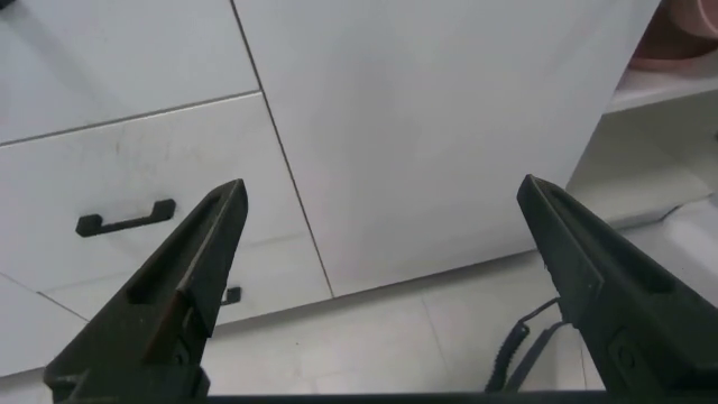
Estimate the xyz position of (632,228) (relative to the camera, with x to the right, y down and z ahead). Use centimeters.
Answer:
(63.7, 5.0, 81.6)

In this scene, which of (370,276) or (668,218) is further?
(668,218)

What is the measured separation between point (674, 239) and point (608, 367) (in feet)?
3.18

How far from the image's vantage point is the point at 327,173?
1.359 feet

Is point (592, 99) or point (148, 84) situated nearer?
point (148, 84)

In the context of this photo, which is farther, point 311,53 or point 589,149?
point 589,149

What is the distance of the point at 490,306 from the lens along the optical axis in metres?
0.72

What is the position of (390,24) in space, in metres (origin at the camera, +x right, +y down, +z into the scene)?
(0.031, -0.152, 0.302)

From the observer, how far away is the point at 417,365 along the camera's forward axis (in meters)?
0.66

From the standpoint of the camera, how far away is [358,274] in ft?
1.99

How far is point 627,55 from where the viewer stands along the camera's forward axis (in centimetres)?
38.4

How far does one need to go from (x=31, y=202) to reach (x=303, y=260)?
313 millimetres

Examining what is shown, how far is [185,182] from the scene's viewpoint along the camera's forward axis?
378mm

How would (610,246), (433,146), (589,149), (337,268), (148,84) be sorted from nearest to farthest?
(610,246)
(148,84)
(433,146)
(337,268)
(589,149)

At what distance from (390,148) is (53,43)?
302 mm

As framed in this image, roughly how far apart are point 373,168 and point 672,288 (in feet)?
1.17

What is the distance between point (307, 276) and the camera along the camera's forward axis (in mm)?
573

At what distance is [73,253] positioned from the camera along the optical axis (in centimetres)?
42.3

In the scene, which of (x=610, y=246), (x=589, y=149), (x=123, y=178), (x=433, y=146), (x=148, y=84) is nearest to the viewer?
(x=610, y=246)

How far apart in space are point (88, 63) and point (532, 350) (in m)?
0.76

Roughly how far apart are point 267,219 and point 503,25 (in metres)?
0.33

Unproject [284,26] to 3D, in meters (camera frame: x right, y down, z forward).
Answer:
(-0.055, -0.141, 0.285)

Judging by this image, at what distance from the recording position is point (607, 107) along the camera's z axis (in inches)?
17.72
